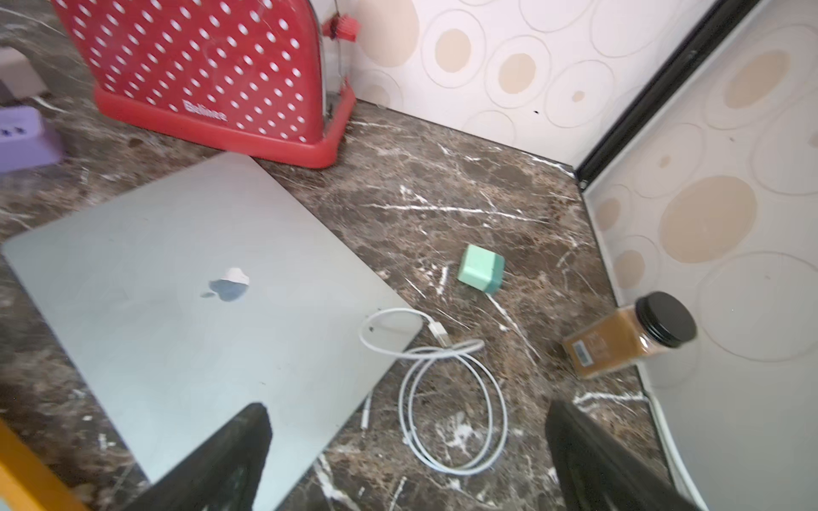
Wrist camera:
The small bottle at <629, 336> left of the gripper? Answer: no
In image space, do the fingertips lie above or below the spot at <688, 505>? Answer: above
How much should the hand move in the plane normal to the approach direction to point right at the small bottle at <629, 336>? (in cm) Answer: right 19.0 centimeters, down 8.3 centimeters
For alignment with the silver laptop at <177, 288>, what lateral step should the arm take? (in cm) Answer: left 20.3 centimeters
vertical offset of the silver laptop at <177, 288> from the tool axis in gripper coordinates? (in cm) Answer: down 4.9 centimeters
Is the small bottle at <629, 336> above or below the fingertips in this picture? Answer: above
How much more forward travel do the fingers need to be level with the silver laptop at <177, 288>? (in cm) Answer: 14.6 centimeters
